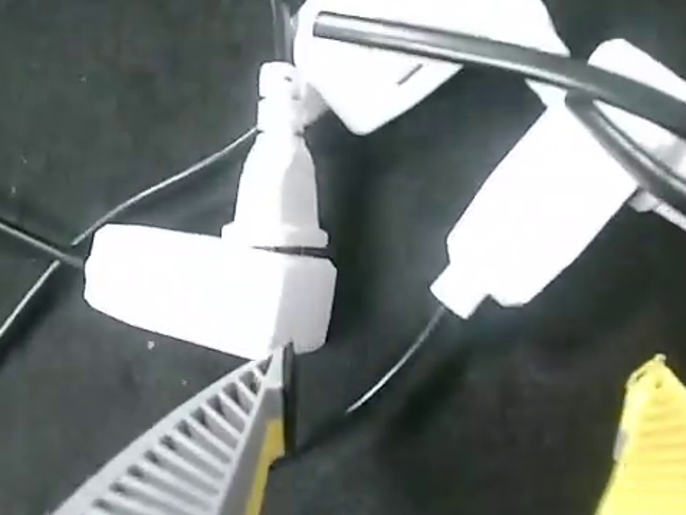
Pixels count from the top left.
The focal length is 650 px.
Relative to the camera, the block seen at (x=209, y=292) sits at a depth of 4.9in.
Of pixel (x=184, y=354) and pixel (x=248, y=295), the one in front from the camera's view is pixel (x=248, y=295).
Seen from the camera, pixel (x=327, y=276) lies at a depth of 5.3in.
